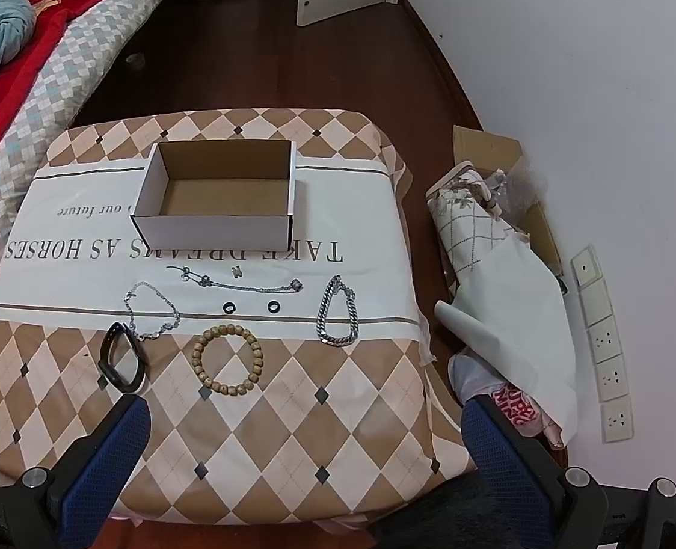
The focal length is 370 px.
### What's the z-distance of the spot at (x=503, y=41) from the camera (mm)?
989

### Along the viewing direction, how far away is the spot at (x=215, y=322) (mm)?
390

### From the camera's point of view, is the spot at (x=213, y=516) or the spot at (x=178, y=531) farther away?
spot at (x=178, y=531)

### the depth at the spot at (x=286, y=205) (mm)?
471

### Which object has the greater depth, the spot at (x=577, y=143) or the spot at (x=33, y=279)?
spot at (x=577, y=143)

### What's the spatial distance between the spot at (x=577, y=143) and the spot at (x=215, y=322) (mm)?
902

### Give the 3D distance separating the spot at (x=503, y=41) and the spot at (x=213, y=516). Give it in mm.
1426

